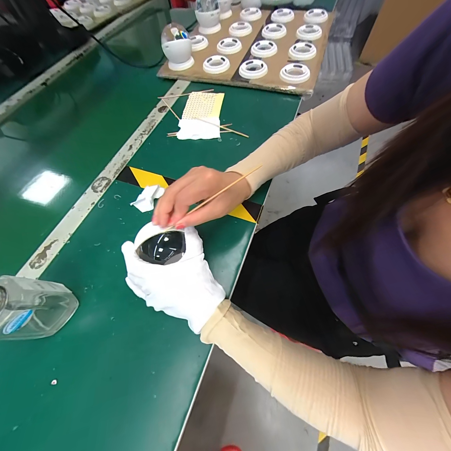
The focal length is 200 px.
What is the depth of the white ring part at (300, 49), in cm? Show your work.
Edge pixels: (288, 51), (316, 51)
Real size ~ 7.8 cm
Size in pixels = 316 - 288 = 28 px
Depth = focal length * real size / size in pixels = 200 * 7.8 / 28 = 55.7 cm
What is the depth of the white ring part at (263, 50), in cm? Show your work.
Edge pixels: (250, 49), (277, 49)
Real size ~ 7.7 cm
Size in pixels = 277 - 250 = 27 px
Depth = focal length * real size / size in pixels = 200 * 7.7 / 27 = 57.0 cm
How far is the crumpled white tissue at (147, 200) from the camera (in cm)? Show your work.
Edge pixels: (157, 184), (140, 211)
Real size ~ 5.8 cm
Size in pixels = sqrt((157 - 140)**2 + (211 - 184)**2) = 32 px
Depth = focal length * real size / size in pixels = 200 * 5.8 / 32 = 36.2 cm
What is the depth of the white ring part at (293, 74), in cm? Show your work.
Edge pixels: (279, 73), (310, 73)
Real size ~ 7.8 cm
Size in pixels = 310 - 279 = 31 px
Depth = focal length * real size / size in pixels = 200 * 7.8 / 31 = 50.3 cm
